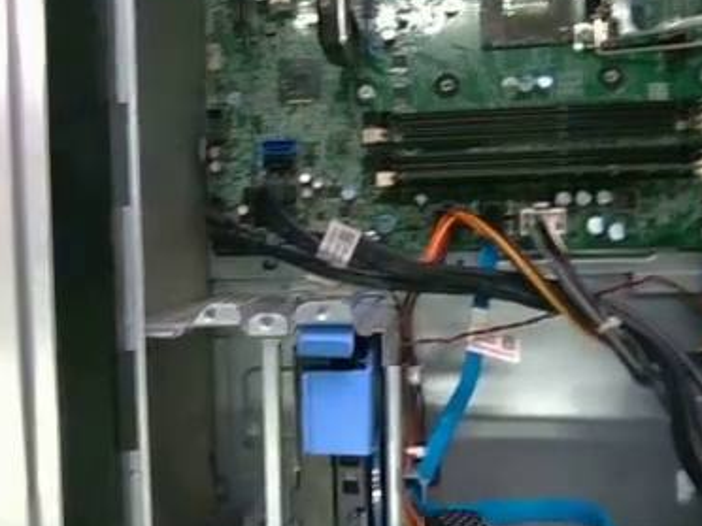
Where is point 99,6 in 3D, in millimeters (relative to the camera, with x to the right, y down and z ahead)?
(-76, -78, 220)

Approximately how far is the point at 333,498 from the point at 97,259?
4.18 inches

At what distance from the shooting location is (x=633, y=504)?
0.383 metres

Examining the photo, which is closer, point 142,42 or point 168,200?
point 142,42

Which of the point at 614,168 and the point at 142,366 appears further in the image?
the point at 614,168

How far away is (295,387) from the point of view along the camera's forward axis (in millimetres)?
237

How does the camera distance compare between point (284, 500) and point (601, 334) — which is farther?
point (601, 334)

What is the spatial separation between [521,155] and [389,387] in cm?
16.0

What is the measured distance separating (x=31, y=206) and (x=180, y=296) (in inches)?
5.39

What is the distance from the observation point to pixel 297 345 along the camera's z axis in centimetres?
23.1

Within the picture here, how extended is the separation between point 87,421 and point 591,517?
0.166 m

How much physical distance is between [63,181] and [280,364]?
0.291 feet

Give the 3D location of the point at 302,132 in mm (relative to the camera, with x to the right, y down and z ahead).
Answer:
(-24, -65, 372)

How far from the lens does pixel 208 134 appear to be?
0.368m

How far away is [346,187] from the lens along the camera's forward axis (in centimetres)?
36.4

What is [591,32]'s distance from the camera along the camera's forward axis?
14.01 inches

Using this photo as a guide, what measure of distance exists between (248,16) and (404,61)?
0.081m

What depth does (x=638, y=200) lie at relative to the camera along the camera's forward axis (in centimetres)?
35.6

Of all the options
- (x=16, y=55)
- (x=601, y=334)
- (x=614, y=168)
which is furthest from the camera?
(x=16, y=55)

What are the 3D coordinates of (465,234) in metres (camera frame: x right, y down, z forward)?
(0.053, -0.013, 0.358)

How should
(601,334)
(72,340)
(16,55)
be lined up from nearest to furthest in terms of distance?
(72,340) < (601,334) < (16,55)

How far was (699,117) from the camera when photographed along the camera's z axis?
340mm

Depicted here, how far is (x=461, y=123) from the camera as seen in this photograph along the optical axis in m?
0.360
